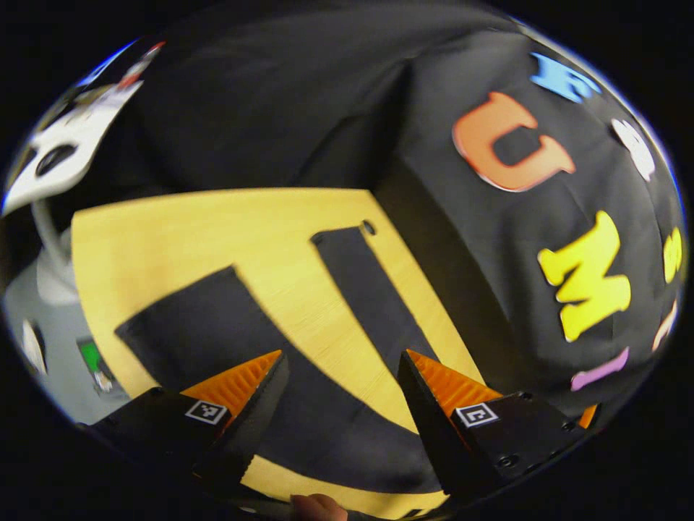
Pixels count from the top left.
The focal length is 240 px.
Looking through the camera, the surface at 374,380 is about 0.357 meters away.
The distance from the camera to the surface at 410,377 is 0.112 meters.
The straight-line distance between the surface at 472,164 and the surface at 212,355 is 0.669 meters.
Along the optical axis, the surface at 510,344 is offset behind the surface at 289,231 by 0.148 meters.
As for the surface at 212,355 and the surface at 472,164, the farther away is the surface at 472,164.
The surface at 298,399 is at a depth of 0.251 meters.
